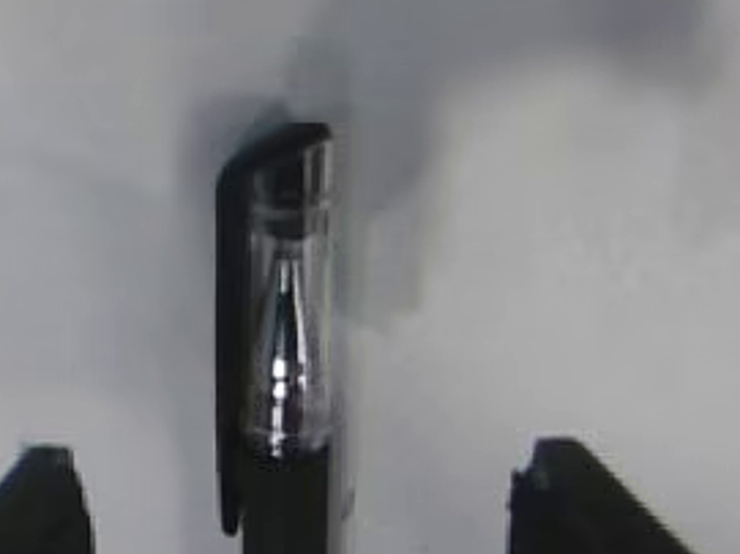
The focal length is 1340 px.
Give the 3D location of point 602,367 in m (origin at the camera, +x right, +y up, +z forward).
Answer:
(0.027, -0.010, 0.159)

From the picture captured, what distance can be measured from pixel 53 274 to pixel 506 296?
0.05 metres

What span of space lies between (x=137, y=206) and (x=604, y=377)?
0.06 meters

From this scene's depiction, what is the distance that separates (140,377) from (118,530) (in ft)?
0.07

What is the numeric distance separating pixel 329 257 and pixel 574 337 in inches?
1.20

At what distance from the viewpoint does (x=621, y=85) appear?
5.77 inches

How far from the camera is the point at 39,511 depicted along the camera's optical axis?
10.1 centimetres

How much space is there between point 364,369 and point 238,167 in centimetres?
3.0

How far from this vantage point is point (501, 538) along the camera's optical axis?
16.7cm

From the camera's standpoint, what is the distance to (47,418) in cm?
16.2

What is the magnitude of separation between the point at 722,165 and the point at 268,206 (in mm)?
50

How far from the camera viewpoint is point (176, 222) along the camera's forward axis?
0.15 metres

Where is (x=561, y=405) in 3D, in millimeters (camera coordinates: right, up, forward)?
(22, -15, 161)

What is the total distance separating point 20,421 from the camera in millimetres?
162

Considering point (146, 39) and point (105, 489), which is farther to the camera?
point (105, 489)

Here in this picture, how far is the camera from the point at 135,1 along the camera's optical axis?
14.3 centimetres

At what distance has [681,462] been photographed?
6.43 inches

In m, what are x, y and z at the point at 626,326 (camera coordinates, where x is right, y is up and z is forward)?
(0.030, -0.006, 0.157)

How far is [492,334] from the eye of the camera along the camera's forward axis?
0.16 meters
